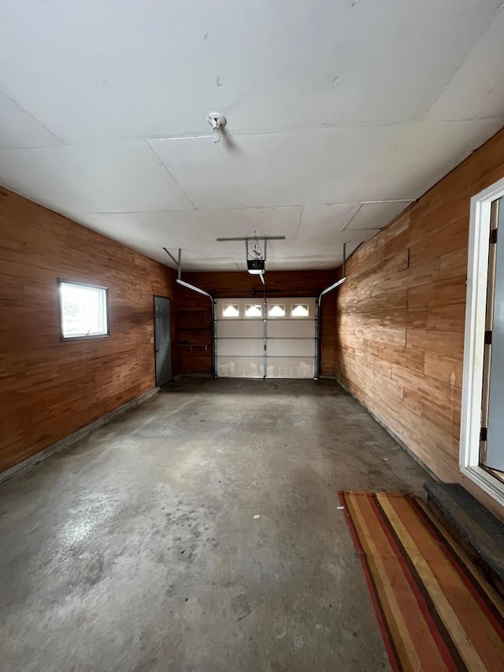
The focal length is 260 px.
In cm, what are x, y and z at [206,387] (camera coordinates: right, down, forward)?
(-110, 124, 620)

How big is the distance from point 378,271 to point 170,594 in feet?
13.4

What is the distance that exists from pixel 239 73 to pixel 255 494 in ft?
9.54

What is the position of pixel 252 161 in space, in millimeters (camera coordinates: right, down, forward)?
(3, -1406, 2061)

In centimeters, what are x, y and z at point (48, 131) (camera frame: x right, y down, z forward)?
(-137, -137, 172)

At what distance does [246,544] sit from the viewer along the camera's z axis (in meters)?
1.74

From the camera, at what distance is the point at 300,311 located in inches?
275

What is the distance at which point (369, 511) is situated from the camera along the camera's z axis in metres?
2.01

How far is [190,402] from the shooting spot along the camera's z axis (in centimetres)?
504

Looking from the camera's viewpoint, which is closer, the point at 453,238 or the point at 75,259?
the point at 453,238

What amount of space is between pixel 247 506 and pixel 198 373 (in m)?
5.50

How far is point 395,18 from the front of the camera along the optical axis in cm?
108

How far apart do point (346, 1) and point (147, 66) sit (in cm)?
94

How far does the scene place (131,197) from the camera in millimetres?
2711

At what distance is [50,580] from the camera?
4.96ft

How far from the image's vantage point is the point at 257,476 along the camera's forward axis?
99.5 inches

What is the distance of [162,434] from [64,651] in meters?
2.39

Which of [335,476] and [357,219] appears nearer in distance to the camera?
[335,476]

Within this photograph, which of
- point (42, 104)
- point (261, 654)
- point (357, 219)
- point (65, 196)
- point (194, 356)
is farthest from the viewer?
point (194, 356)

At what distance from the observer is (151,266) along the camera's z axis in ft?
18.1

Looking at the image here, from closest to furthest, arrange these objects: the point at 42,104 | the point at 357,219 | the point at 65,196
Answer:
the point at 42,104 → the point at 65,196 → the point at 357,219

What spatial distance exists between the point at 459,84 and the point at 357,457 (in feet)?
10.1

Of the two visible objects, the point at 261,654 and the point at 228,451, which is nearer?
the point at 261,654
